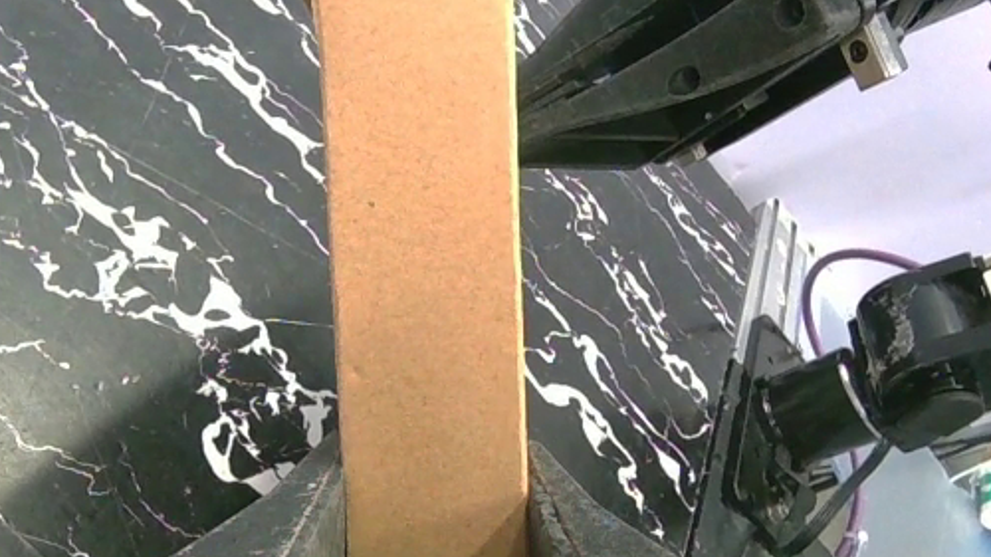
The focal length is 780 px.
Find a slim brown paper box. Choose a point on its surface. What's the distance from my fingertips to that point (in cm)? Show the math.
Where the fingertips would meet: pixel (437, 461), depth ≈ 14.9 cm
Slim brown paper box: pixel (415, 20), depth ≈ 10.9 cm
Forward = object depth − fingertip depth = 10.9 − 14.9 = -4.0 cm
Right of the fingertips ≈ -0.3 cm
Down from the fingertips ≈ -6.7 cm
Straight-line distance = √(forward² + right² + down²) = √((-4.0)² + (-0.3)² + (-6.7)²) = 7.8 cm
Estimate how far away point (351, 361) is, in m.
0.12
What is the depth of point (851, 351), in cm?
48.3
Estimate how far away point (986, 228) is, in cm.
67.2
